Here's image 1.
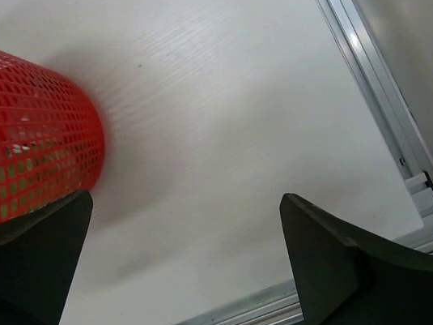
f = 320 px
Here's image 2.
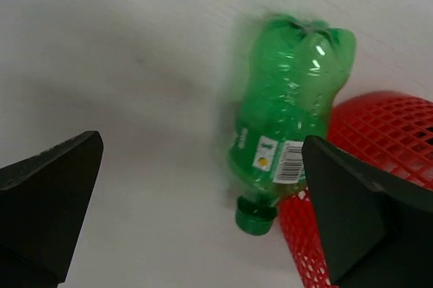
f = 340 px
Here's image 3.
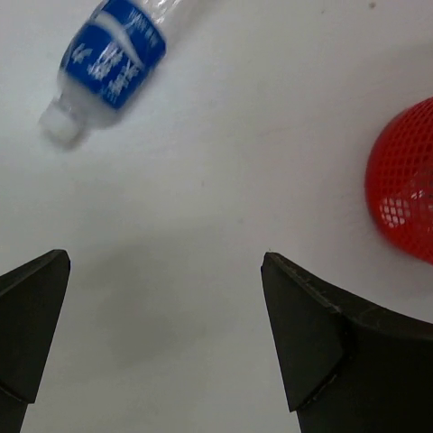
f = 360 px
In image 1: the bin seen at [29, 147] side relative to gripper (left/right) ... left
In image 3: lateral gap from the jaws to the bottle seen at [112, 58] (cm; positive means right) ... -4
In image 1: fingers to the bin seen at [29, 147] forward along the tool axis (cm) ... 6
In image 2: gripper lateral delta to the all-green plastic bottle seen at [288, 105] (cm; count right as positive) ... 5
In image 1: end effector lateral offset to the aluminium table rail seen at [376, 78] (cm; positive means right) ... 20
